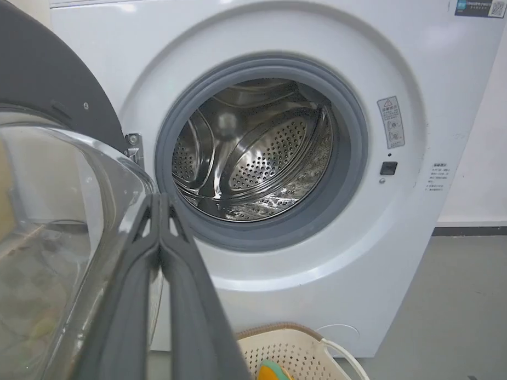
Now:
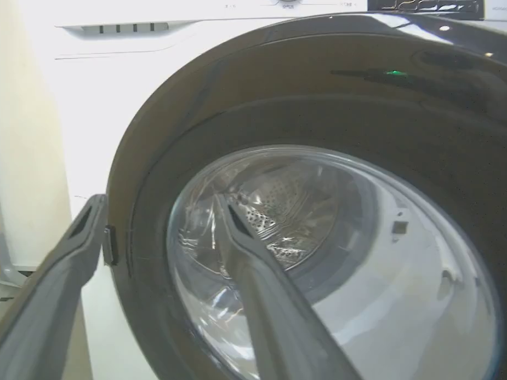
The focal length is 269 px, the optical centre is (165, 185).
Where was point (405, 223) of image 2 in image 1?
[395, 164]
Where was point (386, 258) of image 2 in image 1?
[372, 198]
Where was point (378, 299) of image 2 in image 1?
[363, 237]
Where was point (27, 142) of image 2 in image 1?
hidden
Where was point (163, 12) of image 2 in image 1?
out of view
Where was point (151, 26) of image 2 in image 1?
out of view
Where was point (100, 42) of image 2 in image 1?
out of view
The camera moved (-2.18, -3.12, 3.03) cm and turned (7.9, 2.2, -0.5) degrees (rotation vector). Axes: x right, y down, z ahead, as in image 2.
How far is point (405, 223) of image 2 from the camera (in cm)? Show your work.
Match in image 1: (395, 164)
Lens distortion: too large to triangulate
Depth ≈ 39.5 cm
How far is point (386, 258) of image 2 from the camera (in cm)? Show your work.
Match in image 1: (372, 198)
Lens distortion: too large to triangulate
Depth ≈ 41.2 cm
